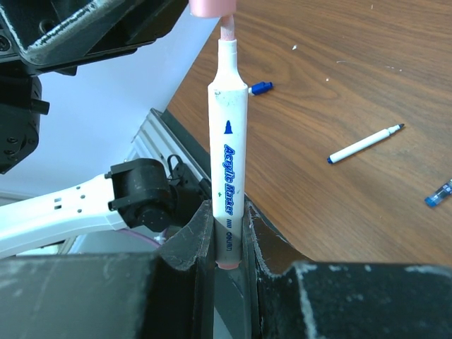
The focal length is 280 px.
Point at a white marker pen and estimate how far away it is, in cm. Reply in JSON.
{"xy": [228, 91], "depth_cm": 8.7}
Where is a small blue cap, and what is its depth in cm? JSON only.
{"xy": [261, 87], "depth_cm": 42.6}
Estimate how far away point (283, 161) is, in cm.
38.4
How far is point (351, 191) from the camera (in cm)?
31.5
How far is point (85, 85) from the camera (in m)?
0.54
